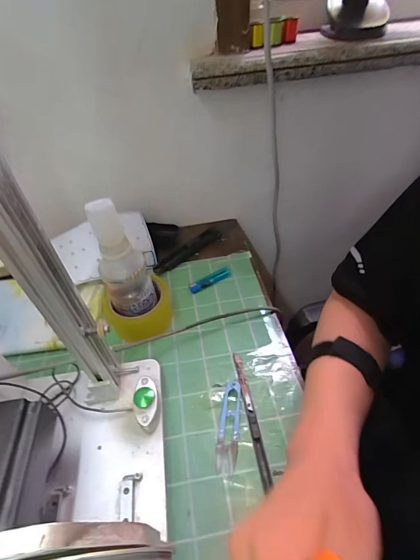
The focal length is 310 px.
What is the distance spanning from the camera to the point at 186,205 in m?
0.623

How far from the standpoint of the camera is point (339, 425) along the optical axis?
9.84 inches

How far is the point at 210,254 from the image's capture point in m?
0.594

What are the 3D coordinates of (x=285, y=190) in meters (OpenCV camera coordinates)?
(0.149, -0.178, 0.616)

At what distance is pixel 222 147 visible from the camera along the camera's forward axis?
0.522m

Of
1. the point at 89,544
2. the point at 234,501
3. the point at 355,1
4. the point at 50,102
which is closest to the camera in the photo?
the point at 89,544

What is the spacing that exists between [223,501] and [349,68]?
587 mm

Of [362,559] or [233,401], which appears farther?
[233,401]

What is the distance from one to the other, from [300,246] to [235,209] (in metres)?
0.177

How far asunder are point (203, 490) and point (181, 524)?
3.6cm

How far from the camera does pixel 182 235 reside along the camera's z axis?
0.625 m

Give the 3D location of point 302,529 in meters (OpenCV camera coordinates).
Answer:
(0.051, 0.138, 0.172)

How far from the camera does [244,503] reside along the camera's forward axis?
0.317m

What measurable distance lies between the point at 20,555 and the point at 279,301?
66.9 cm

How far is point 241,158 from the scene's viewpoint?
0.547m

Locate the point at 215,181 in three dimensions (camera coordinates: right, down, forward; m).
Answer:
(0.010, -0.186, 0.583)

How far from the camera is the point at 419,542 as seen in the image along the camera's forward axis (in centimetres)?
31.1

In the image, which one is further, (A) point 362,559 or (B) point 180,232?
(B) point 180,232

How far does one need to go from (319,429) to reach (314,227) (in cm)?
50.7

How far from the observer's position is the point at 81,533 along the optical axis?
15.7cm

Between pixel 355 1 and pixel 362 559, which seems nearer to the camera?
pixel 362 559

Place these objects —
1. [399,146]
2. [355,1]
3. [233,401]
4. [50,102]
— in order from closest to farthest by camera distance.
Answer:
[233,401] < [50,102] < [355,1] < [399,146]

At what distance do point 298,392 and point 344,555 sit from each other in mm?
239
